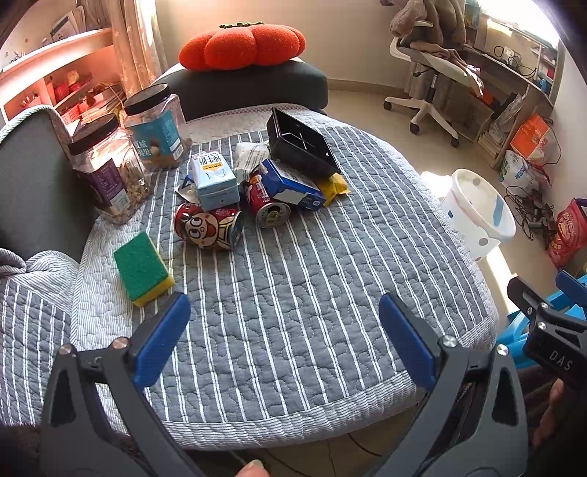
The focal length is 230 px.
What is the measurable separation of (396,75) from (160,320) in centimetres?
205.8

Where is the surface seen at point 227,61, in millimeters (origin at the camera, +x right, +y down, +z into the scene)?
(-133, -401, 411)

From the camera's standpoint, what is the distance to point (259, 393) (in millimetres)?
183

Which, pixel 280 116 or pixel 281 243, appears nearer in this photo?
pixel 281 243

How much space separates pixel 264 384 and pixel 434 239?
1.038ft

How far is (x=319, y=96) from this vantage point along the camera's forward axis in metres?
0.557

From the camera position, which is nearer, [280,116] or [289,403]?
[289,403]

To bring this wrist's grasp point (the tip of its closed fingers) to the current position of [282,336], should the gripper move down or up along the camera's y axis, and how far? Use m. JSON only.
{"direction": "down", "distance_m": 0.078}

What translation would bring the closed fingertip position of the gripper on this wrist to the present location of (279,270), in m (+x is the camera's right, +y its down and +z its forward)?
(-0.004, 0.013, 0.140)

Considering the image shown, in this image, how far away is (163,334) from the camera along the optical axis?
3.15 inches

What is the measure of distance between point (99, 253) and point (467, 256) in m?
0.594

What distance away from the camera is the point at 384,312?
0.104 metres

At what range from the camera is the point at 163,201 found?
13.42 inches

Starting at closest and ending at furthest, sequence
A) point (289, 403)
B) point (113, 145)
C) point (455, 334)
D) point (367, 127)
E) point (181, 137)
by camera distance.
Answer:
point (289, 403) → point (455, 334) → point (113, 145) → point (181, 137) → point (367, 127)

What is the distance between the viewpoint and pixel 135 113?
28.0 cm

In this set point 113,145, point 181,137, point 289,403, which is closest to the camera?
point 289,403

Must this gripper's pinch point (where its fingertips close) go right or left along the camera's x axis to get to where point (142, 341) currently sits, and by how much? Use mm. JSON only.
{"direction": "left", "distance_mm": 55}

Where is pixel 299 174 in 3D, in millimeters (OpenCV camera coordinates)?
(23, -81, 317)

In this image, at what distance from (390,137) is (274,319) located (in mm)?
1118

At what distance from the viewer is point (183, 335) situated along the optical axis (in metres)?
0.217

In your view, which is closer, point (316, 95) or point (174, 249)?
point (174, 249)

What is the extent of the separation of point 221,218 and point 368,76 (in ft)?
5.831

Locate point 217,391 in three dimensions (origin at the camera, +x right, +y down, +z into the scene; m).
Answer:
(-0.068, 0.165, 0.182)

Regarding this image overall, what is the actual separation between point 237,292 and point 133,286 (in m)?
0.128

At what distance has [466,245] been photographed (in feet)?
0.947

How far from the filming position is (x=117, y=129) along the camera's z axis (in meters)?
0.244

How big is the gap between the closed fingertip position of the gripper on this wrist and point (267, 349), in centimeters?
12.3
